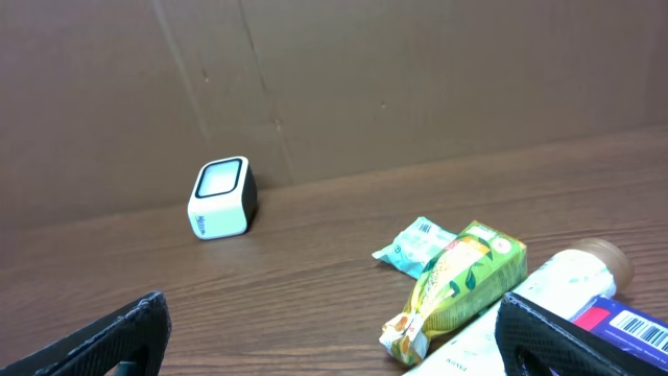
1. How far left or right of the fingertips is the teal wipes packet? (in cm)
About 10.1 cm right, I think.
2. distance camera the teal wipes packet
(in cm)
That's 37.8 cm.
